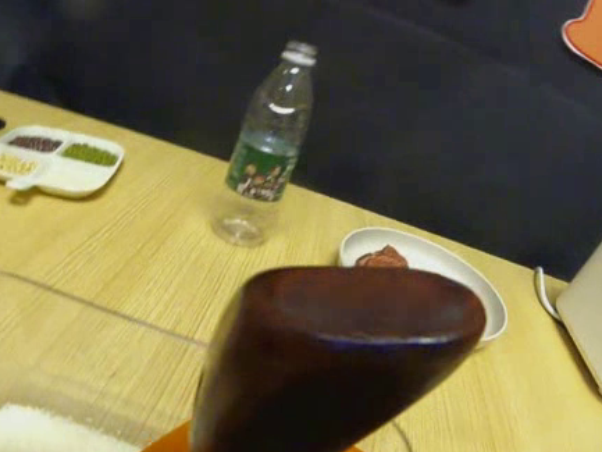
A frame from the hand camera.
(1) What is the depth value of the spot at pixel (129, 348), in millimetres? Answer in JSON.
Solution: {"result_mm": 277}
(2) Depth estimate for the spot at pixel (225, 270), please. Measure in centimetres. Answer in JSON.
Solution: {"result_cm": 40.1}
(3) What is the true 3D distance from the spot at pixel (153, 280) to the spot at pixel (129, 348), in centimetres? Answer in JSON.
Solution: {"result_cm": 8.9}
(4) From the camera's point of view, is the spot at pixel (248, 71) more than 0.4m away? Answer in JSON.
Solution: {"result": true}
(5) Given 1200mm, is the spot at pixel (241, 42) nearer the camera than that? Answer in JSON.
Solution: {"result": true}
